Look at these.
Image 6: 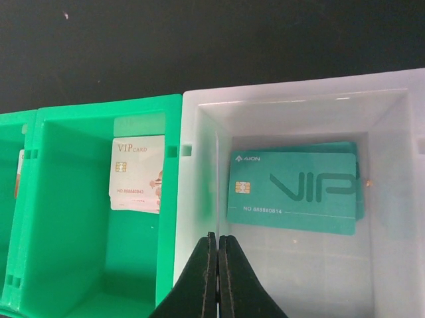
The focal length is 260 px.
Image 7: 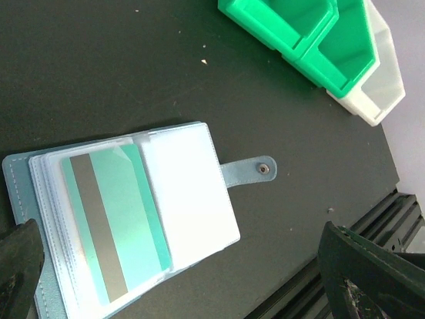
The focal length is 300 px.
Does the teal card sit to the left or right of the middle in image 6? right
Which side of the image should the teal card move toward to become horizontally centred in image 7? right
